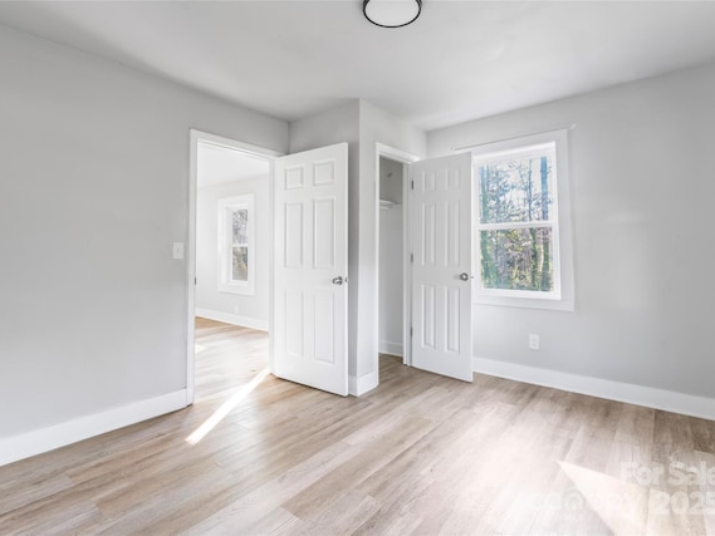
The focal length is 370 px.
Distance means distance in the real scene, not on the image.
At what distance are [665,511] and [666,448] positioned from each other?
2.38 ft

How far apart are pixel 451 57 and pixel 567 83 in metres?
1.11

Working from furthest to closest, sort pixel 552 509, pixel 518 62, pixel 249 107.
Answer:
pixel 249 107 > pixel 518 62 > pixel 552 509

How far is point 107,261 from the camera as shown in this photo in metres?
2.44

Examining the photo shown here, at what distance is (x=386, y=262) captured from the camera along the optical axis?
4428 millimetres

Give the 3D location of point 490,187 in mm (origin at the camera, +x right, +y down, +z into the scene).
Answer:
(1327, -804, 3721)

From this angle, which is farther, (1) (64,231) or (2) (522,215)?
(2) (522,215)

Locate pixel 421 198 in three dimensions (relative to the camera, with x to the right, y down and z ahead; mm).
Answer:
(646, -701, 3754)

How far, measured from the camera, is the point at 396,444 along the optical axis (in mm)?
2294

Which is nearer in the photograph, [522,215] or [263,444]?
[263,444]

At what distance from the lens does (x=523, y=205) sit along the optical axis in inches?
138

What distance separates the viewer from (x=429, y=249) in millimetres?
3715

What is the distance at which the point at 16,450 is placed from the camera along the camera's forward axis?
2.07 meters

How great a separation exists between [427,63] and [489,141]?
4.39 feet

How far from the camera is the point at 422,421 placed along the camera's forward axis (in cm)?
263

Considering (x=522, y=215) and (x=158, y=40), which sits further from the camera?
(x=522, y=215)

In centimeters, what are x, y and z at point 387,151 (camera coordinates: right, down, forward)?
(28, -110, 347)

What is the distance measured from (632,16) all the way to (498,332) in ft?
8.33

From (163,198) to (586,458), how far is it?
10.6 ft

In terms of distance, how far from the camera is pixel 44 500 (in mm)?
1742

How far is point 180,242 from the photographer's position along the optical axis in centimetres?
282

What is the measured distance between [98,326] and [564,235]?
366 centimetres

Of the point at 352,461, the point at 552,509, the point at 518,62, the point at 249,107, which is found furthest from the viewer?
the point at 249,107
